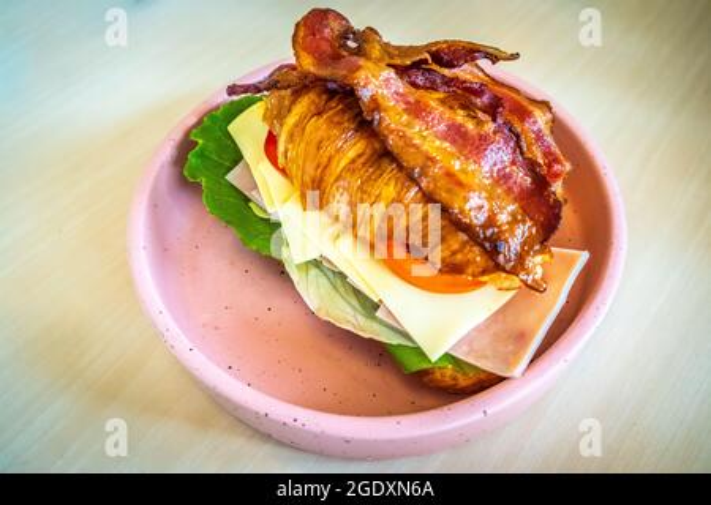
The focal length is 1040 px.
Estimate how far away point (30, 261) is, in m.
0.466
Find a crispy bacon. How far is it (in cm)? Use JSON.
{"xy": [444, 136], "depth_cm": 38.3}
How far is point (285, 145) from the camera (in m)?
0.408
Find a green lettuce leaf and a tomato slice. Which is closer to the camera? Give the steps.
Green lettuce leaf: pixel (215, 172), depth ≈ 45.4 cm
Tomato slice: pixel (428, 281), depth ≈ 40.2 cm
Compare the depths: 40.2 < 45.4
Closer to the camera: tomato slice
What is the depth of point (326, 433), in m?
0.371
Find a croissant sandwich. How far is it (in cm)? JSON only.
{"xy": [406, 196], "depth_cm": 38.2}
